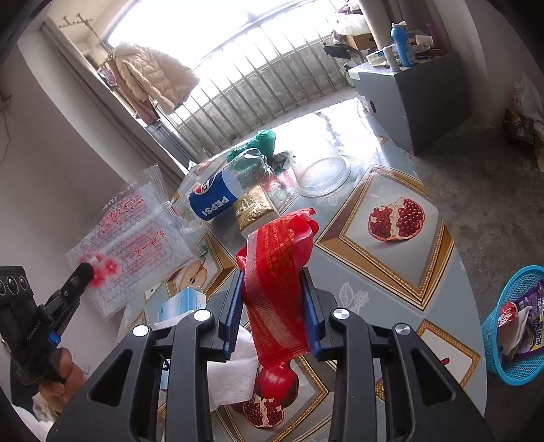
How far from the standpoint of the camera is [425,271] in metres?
0.141

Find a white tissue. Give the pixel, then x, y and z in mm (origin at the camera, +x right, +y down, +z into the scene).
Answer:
(231, 377), at (-36, 142, 155)

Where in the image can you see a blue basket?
[517, 326]

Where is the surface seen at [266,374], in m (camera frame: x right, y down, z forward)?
(-0.003, 0.142, 0.162)

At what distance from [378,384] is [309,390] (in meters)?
0.058

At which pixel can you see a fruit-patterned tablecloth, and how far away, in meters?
(398, 262), 0.161 meters

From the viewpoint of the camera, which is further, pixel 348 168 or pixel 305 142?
pixel 305 142

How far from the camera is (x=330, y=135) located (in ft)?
1.134

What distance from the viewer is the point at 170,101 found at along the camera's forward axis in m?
1.447

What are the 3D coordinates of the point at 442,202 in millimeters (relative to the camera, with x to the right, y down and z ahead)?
(644, -85, 584)

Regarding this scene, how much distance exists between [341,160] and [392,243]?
0.158 m

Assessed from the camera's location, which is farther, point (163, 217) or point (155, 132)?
point (155, 132)

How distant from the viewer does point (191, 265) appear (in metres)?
0.342

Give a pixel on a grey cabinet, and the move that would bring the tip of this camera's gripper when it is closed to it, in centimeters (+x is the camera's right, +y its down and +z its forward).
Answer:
[408,88], offset (54.6, -57.6, 42.9)

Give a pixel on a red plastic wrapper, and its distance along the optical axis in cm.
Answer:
(279, 265), 10.7 cm

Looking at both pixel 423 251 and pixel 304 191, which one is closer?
pixel 423 251

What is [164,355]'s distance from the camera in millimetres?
66

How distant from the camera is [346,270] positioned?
188 mm

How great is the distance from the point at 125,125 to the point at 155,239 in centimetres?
134.3

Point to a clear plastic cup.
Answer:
[320, 170]

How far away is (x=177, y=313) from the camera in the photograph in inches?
9.21

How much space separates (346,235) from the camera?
21.1 cm

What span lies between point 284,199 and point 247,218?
66mm
